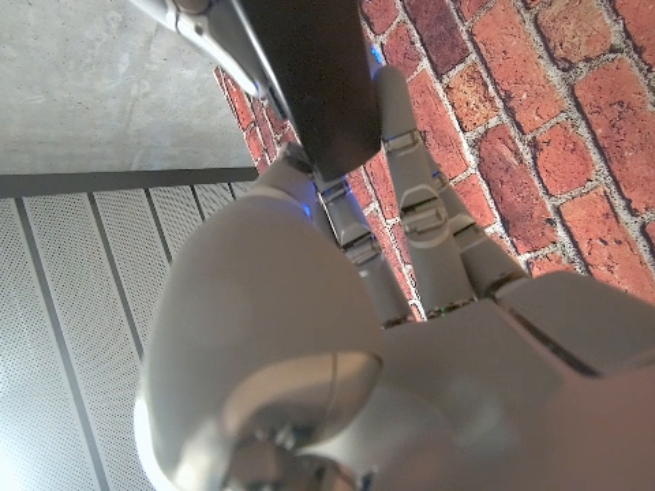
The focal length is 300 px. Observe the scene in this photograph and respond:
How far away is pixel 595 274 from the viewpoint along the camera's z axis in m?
0.412

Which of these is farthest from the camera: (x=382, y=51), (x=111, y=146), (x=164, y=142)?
(x=164, y=142)

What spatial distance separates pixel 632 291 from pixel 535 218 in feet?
0.474

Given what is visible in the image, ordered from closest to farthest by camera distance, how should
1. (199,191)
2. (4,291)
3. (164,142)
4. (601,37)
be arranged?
(601,37) → (4,291) → (164,142) → (199,191)

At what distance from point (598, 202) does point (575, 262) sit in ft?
0.267

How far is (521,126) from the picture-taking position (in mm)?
446

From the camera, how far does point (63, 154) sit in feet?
3.664

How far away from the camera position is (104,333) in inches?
43.88

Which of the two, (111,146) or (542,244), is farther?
(111,146)

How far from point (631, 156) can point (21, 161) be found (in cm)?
158.1

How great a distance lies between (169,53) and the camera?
919 millimetres

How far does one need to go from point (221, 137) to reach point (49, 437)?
1.150m

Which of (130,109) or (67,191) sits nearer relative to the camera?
(130,109)

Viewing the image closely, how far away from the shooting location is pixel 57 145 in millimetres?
1066

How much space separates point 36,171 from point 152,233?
1.329 ft

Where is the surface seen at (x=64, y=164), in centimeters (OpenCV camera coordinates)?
(-96.3, -27.3, 116.4)

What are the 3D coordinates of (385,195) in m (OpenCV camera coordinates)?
(0.122, -0.095, 0.630)

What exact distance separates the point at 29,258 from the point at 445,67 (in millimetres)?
1361

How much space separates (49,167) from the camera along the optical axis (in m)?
1.148

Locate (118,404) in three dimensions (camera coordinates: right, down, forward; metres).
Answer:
(-0.718, 0.504, 1.065)

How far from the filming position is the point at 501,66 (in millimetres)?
452

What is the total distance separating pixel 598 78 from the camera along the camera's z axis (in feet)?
1.251

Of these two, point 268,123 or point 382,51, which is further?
point 268,123
